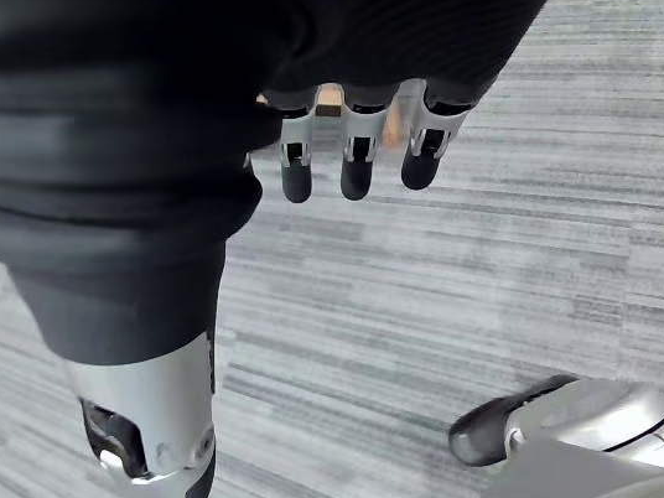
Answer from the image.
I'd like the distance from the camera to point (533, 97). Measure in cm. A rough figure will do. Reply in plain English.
Approximately 70 cm.
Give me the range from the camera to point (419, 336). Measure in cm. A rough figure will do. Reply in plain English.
Close to 61 cm.
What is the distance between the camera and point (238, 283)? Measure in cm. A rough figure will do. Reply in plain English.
Roughly 73 cm.
